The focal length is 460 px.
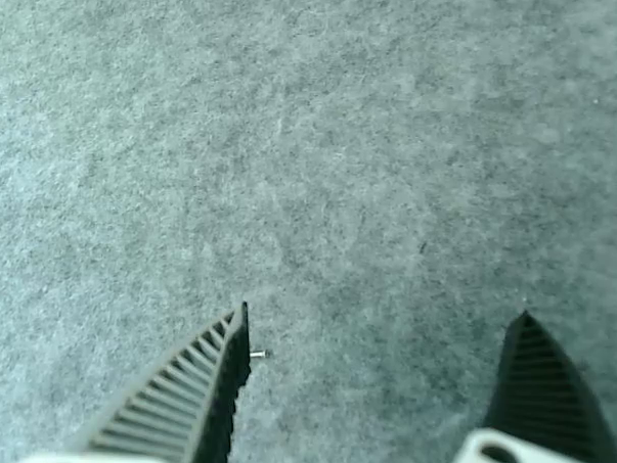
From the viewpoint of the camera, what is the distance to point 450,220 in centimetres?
16.2

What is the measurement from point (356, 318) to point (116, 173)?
0.423ft

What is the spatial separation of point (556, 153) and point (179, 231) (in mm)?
143

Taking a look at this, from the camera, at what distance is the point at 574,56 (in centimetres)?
16.7

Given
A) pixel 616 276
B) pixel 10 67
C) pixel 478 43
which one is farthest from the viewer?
pixel 10 67

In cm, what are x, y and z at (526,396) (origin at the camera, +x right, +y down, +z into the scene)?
(3.9, 2.9, 8.3)

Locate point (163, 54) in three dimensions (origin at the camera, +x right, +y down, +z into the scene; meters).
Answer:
(-0.070, -0.086, 0.224)

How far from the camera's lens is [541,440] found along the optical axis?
7.4 centimetres

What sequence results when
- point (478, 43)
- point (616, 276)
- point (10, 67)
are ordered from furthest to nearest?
point (10, 67) → point (478, 43) → point (616, 276)

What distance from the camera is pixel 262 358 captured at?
0.165m

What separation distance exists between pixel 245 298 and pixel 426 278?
0.066 m

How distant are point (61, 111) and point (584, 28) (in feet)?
0.766

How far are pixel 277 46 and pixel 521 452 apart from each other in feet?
0.607

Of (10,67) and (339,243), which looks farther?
(10,67)

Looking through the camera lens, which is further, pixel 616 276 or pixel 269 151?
pixel 269 151

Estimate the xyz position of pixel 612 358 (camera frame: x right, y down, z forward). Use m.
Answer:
(0.088, 0.037, 0.136)

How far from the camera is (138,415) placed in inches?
3.31

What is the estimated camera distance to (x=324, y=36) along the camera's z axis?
0.657 ft

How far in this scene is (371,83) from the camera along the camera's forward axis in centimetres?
18.7

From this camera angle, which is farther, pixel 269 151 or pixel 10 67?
pixel 10 67

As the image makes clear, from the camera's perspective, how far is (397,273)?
16.1cm

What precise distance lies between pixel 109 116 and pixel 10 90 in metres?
0.074

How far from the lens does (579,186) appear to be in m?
0.153
